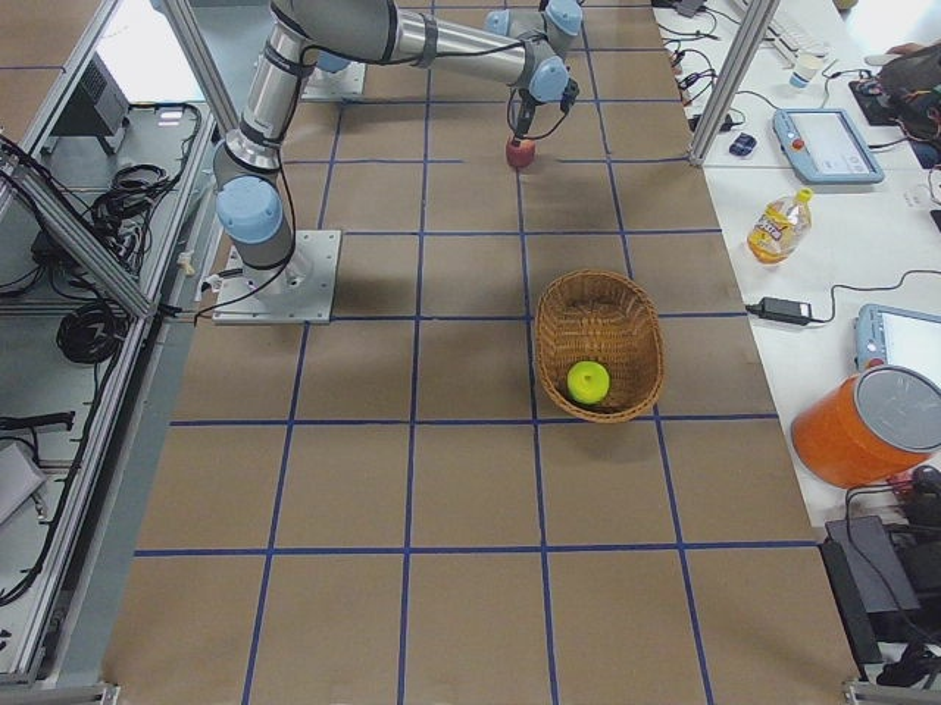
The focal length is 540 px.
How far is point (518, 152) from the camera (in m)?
1.37
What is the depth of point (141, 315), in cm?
195.8
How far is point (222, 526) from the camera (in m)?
0.97
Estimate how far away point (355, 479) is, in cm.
100.9
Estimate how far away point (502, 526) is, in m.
0.96
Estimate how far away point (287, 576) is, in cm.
92.6
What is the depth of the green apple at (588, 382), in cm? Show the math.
Endpoints: (568, 382), (609, 382)
True size ≈ 7.6 cm
Apparent size = 609 - 568 = 41 px
Distance = focal length · true size / apparent size = 540 · 7.6 / 41 = 100.1 cm
